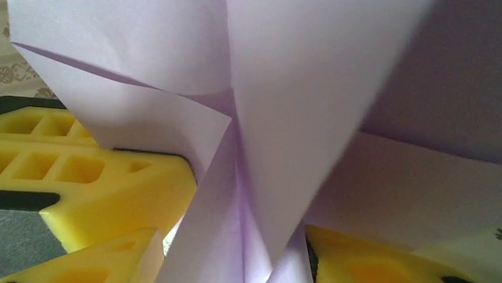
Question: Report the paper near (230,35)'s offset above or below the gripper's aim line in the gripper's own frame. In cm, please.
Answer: 5.4 cm up.

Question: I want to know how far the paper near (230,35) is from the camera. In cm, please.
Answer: 7.9 cm.

